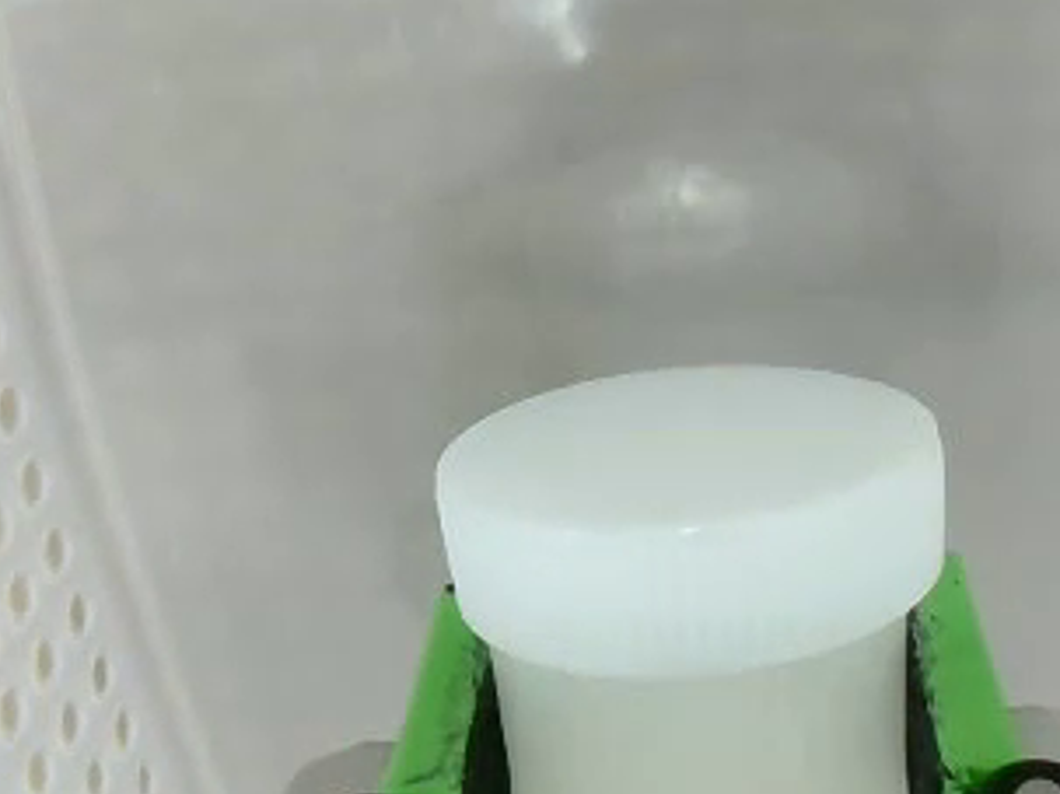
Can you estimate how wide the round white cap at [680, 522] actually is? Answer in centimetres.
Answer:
roughly 5.2 cm
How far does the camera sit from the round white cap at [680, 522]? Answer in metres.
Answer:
roughly 0.118 m
